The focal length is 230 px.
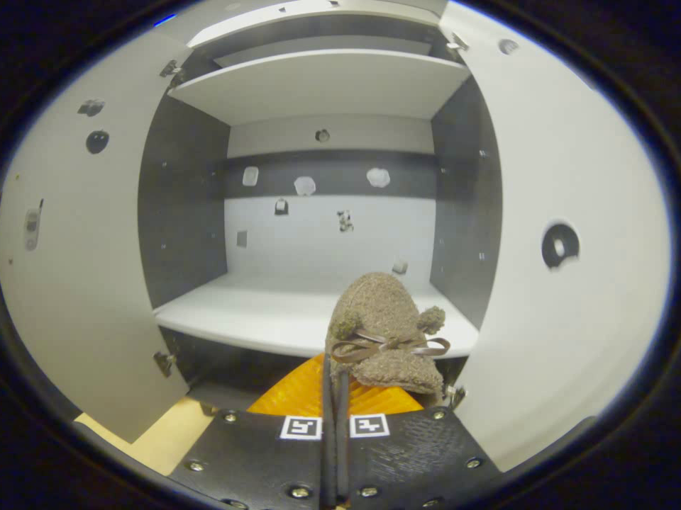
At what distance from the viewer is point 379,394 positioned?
0.092 meters

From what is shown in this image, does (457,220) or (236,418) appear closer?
(236,418)

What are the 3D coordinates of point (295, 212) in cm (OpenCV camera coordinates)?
(-9.8, -10.5, 48.5)

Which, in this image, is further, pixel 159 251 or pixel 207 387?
pixel 207 387

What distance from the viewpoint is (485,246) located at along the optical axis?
0.847 feet

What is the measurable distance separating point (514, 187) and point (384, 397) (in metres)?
0.240

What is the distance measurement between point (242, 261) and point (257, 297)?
0.174 m

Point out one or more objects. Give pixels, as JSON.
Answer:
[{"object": "brown fuzzy shoe", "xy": [384, 329]}]

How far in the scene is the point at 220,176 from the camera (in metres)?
0.451

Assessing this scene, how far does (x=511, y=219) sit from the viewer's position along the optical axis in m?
0.190

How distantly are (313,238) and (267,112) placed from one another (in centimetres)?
35.3

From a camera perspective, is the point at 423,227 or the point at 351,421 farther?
the point at 423,227

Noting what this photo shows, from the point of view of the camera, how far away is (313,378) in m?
0.107

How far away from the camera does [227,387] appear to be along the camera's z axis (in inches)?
16.07

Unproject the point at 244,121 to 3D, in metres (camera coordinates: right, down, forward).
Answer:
(-0.230, -0.373, 0.432)

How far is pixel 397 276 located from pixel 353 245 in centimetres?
12.8

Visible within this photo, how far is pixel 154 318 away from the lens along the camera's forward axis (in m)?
0.250

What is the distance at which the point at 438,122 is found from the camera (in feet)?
1.227
